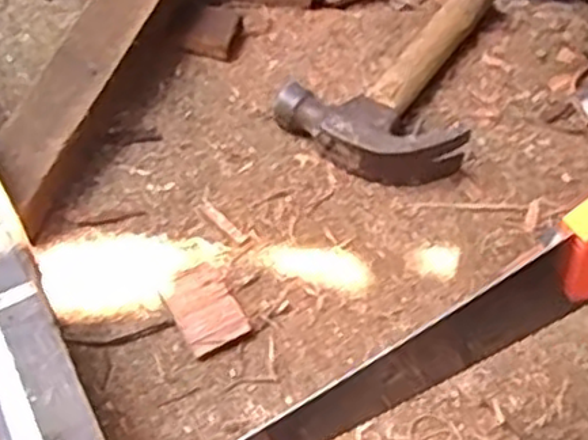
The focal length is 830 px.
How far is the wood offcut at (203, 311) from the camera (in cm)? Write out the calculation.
Opposite edges: (183, 271), (226, 348)
Real size: about 5.4 cm
Size in pixels = sqrt((226 - 183)^2 + (348 - 271)^2) = 88 px
Distance = focal length * real size / size in pixels = 830 * 5.4 / 88 = 50.9 cm
